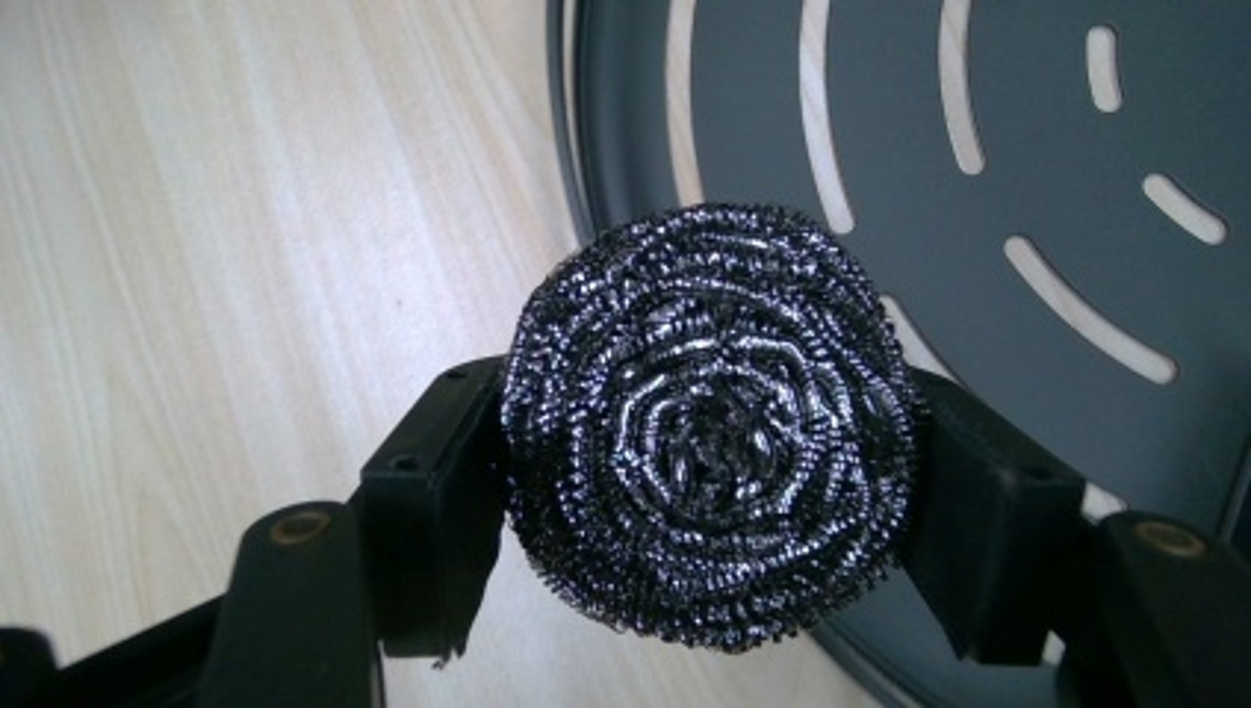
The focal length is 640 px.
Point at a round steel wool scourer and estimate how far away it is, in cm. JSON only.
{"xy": [715, 405], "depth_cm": 6.6}
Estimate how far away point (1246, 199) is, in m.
0.173
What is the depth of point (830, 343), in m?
0.067
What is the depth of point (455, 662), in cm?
19.2
